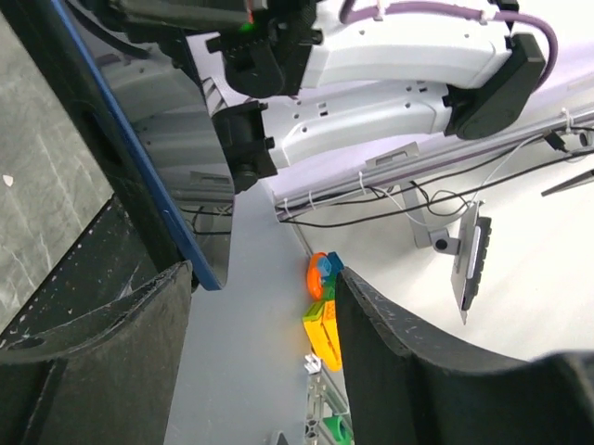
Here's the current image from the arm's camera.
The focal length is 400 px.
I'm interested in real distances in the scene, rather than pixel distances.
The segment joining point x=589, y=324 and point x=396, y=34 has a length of 53.7 inches.
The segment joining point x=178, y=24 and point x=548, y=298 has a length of 54.4 inches.
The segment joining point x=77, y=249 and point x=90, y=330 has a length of 12.1 inches.
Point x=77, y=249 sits 13.7 inches from the camera.
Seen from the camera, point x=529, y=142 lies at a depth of 27.8 inches.
